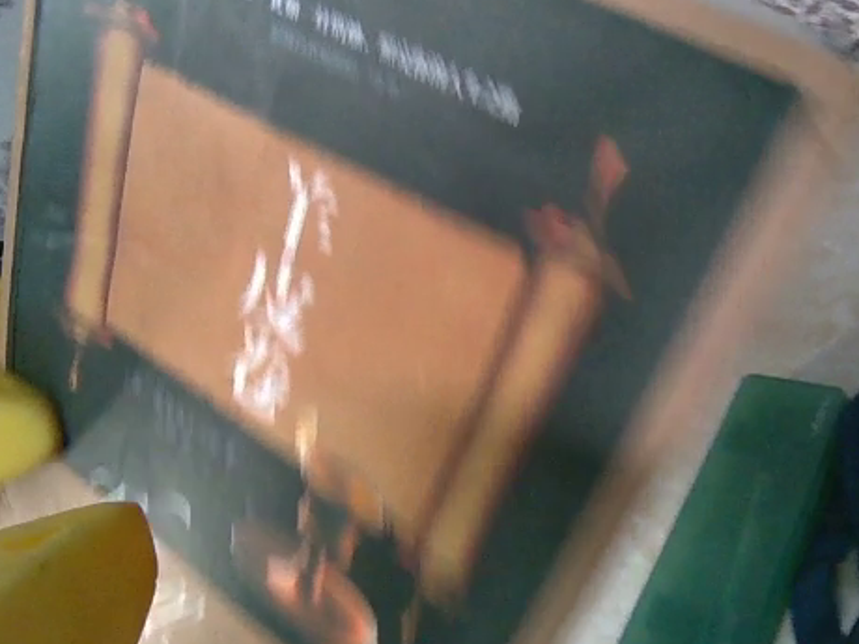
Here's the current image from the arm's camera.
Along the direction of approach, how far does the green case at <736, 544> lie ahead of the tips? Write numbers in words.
Two hundred twenty-three millimetres
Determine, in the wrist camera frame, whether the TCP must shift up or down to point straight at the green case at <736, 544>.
Down
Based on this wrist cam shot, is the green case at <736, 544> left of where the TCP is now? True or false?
False
